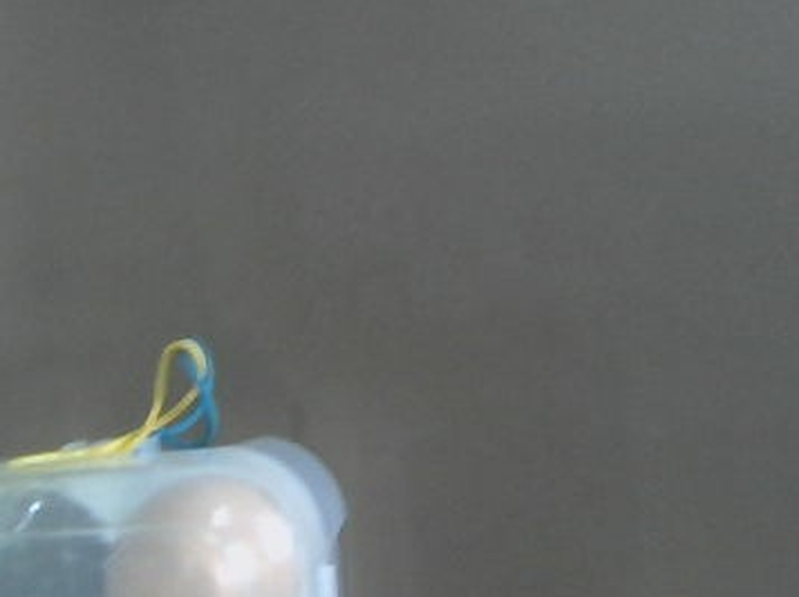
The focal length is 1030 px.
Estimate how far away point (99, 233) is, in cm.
29.1
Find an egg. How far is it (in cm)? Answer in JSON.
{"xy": [204, 573], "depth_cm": 22.4}
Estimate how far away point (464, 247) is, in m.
0.274
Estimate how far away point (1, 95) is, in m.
0.300
